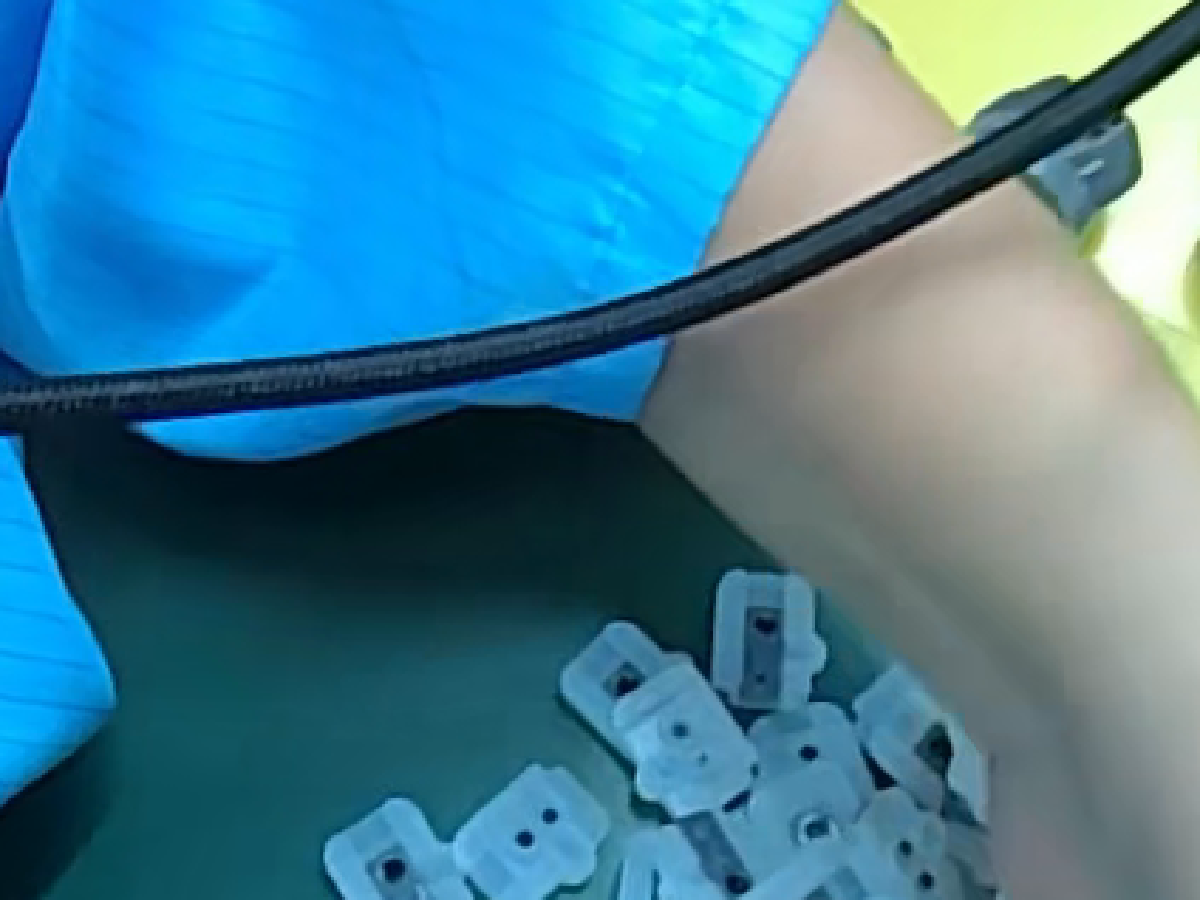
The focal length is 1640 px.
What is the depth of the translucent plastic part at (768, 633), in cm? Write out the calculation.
Opposite edges: (765, 570), (765, 714)
Physical size: about 2.3 cm
Size in pixels = 714 - 570 = 144 px
Distance from the camera = focal length * physical size / size in pixels = 1640 * 2.3 / 144 = 26.2 cm
